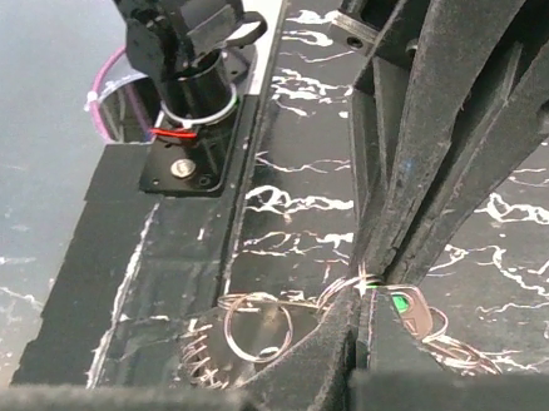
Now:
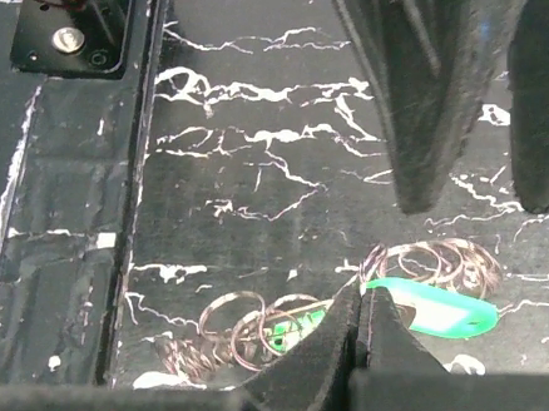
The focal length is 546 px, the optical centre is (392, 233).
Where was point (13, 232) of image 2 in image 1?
[124, 317]
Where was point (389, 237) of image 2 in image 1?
[443, 323]
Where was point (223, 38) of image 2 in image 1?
[303, 162]
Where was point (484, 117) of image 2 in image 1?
[529, 217]
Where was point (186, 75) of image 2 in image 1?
[271, 191]
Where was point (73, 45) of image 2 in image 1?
[186, 172]
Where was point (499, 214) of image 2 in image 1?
[547, 303]
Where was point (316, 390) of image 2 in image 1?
on the gripper
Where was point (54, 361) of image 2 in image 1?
out of view
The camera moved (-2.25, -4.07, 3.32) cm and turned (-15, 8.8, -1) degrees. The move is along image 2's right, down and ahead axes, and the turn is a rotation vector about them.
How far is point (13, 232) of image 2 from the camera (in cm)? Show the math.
Same point in image 1: (124, 317)
Lens distortion: small
Without the rotation = (124, 317) rotated by (15, -8.8, 1) degrees = (12, 168)
Parallax in y = 168 - 232 = -64 px
Pixels from centre = 168 - 233 = -65 px
Depth = (focal length * move down - pixels from centre * move ahead) / parallax = (546 * (-4.07) - (-65) * 3.32) / (-64) = (-2222.22 - (-215.8)) / (-64) = -2006.42 / (-64) = 31.4 cm
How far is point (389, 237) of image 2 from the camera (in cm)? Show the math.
Same point in image 1: (443, 323)
Lens distortion: small
Without the rotation = (443, 323) rotated by (15, -8.8, 1) degrees = (358, 179)
Parallax in y = 179 - 237 = -58 px
Pixels from centre = 179 - 233 = -54 px
Depth = (focal length * move down - pixels from centre * move ahead) / parallax = (546 * (-4.07) - (-54) * 3.32) / (-58) = (-2222.22 - (-179.28)) / (-58) = -2042.94 / (-58) = 35.2 cm
